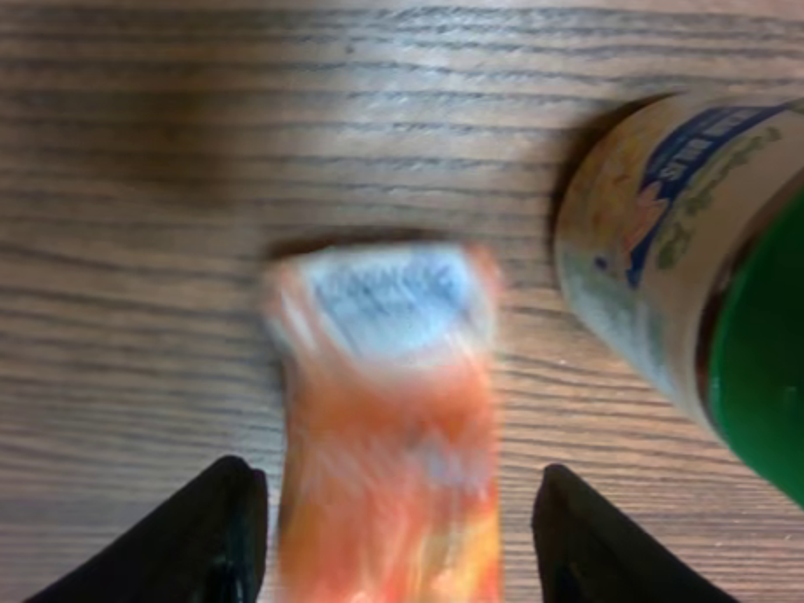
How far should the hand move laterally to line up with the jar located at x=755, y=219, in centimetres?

5.2 centimetres to the right

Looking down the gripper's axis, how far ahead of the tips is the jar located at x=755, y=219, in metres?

Approx. 0.006 metres

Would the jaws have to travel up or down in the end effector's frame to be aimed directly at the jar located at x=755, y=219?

Up

